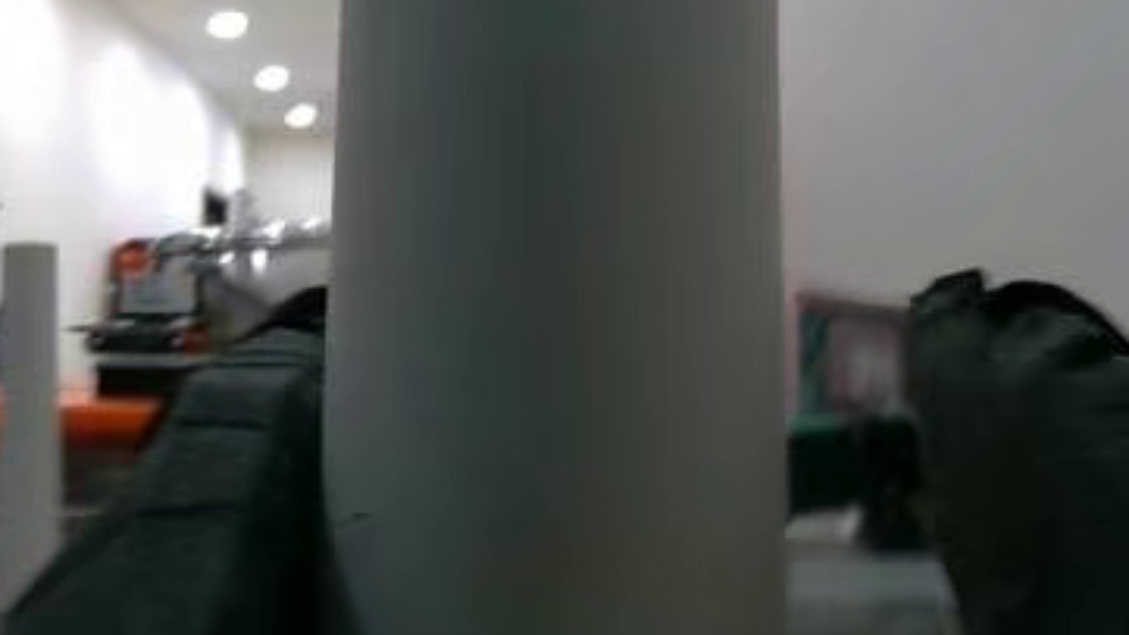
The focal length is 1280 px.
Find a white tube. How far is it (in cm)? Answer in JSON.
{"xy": [551, 361], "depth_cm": 7.5}
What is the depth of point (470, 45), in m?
0.076
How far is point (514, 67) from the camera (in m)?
0.075
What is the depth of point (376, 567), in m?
0.075
